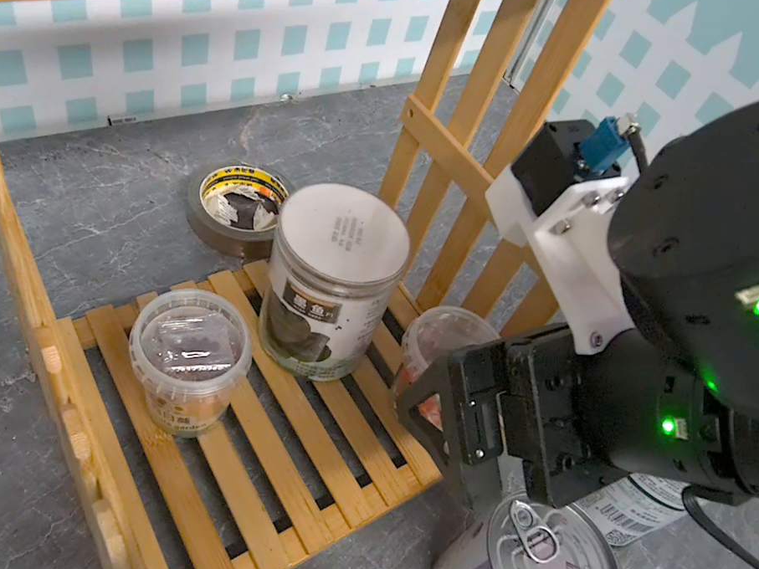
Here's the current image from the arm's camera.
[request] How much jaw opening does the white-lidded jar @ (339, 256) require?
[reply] 76 millimetres
